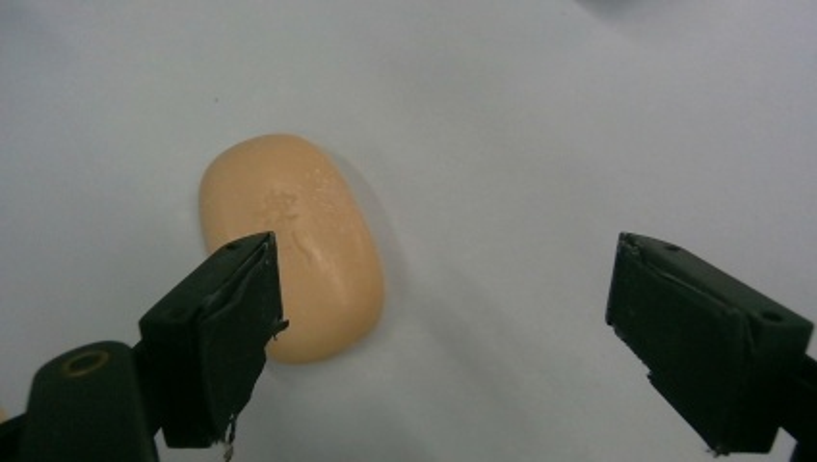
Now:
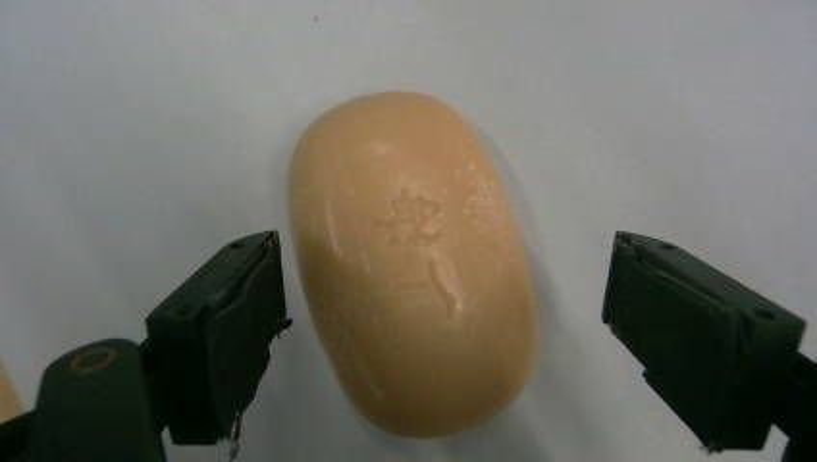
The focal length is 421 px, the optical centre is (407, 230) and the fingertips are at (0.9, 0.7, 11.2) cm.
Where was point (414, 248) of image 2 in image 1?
[281, 225]
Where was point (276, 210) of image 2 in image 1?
[193, 228]
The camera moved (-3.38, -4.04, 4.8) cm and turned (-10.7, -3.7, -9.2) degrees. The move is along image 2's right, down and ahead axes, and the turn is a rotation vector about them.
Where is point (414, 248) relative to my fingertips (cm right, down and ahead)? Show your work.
Match in image 1: (281, 225)
Lens distortion: small
With the camera's turn undone = (281, 225) rotated by (10.7, 3.7, 9.2) degrees = (316, 128)
Parallax in y = 128 − 248 = -120 px
Pixels from centre = 128 − 230 = -102 px
Depth = (focal length × move down − pixels from centre × move ahead) / parallax = (421 × (-4.04) − (-102) × 4.8) / (-120) = (-1700.84 − (-489.6)) / (-120) = -1211.24 / (-120) = 10.1 cm
Right of the camera = (x − centre x) × depth / focal length = (414 − 407) × 10.1 / 421 = 0.2 cm
Down from the camera = (y − centre y) × depth / focal length = (248 − 230) × 10.1 / 421 = 0.4 cm
From the fingertips = (right, down, depth) − fingertips = (0.2, 0.4, 10.1) − (0.9, 0.7, 11.2) = (-0.7, -0.3, -1.1) cm
If I closed now, would that point be between the fingertips? yes
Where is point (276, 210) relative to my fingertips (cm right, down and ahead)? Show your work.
Match in image 1: (193, 228)
Lens distortion: small
With the camera's turn undone = (193, 228) rotated by (10.7, 3.7, 9.2) degrees = (230, 118)
Parallax in y = 118 − 210 = -92 px
Pixels from centre = 118 − 230 = -112 px
Depth = (focal length × move down − pixels from centre × move ahead) / parallax = (421 × (-4.04) − (-112) × 4.8) / (-92) = (-1700.84 − (-537.6)) / (-92) = -1163.24 / (-92) = 12.6 cm
Right of the camera = (x − centre x) × depth / focal length = (276 − 407) × 12.6 / 421 = -3.9 cm
Down from the camera = (y − centre y) × depth / focal length = (210 − 230) × 12.6 / 421 = -0.6 cm
From the fingertips = (right, down, depth) − fingertips = (-3.9, -0.6, 12.6) − (0.9, 0.7, 11.2) = (-4.8, -1.3, 1.4) cm
If I closed now, would that point be between the fingertips? no
